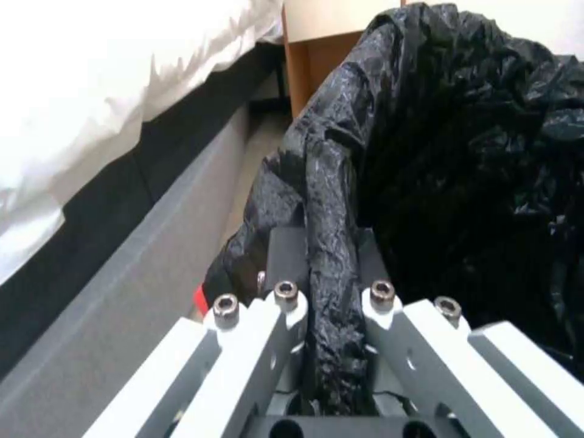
The point at column 107, row 196 — depth, in mm? Reply in plain English.
Looking through the camera, the point at column 107, row 196 is about 432mm away.
Estimate the camera's range to the point at column 466, row 26. Measure in mm. Reply in plain English.
The depth of the point at column 466, row 26 is 143mm.
How much extra depth does the point at column 274, row 84 have over the point at column 41, row 373, in mm? Reply in plain English.
The point at column 274, row 84 is farther from the camera than the point at column 41, row 373 by 1059mm.
Along the viewing direction, how far away is the point at column 478, row 221, in mm? Reply in plain English.
In this image, the depth of the point at column 478, row 221 is roughly 191mm.
